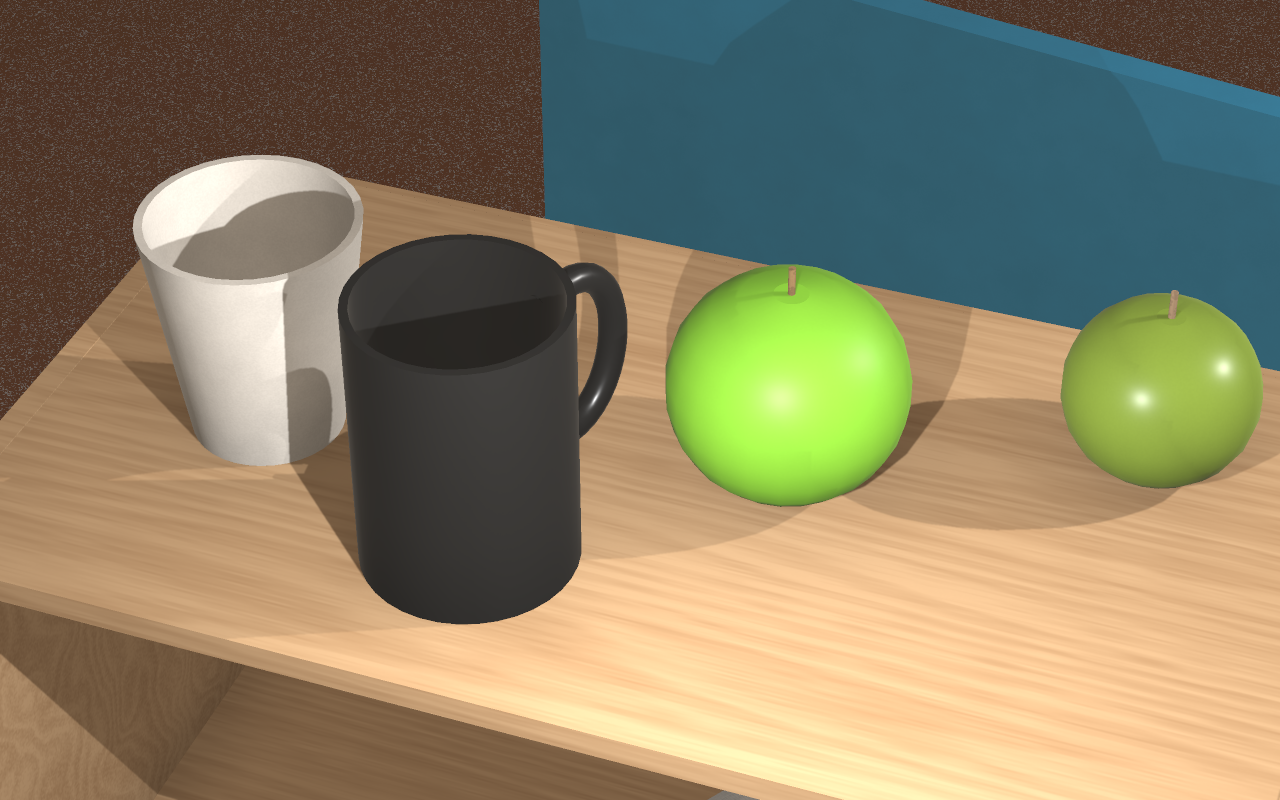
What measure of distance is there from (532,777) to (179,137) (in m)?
2.409

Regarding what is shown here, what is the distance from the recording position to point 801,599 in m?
0.934

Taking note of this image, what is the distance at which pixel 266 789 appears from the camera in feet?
3.893

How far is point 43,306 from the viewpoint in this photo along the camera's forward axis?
10.567 feet

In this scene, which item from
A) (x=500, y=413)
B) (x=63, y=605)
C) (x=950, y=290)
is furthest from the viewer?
(x=950, y=290)

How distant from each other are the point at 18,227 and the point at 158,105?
295 mm

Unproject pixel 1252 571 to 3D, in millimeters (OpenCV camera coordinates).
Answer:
(203, 57, 945)

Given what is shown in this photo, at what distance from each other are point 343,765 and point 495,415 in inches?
14.34

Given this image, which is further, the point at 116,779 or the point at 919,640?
the point at 116,779

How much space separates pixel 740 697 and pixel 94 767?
0.336m

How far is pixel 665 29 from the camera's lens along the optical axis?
173.3 cm

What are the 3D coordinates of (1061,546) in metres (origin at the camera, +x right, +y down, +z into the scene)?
(0.141, 0.049, 0.955)

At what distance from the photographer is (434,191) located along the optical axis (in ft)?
11.156

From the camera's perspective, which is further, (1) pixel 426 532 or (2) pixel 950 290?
(2) pixel 950 290

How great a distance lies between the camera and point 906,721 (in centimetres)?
89.0

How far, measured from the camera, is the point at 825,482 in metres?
0.938

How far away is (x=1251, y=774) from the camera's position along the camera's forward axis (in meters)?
0.872
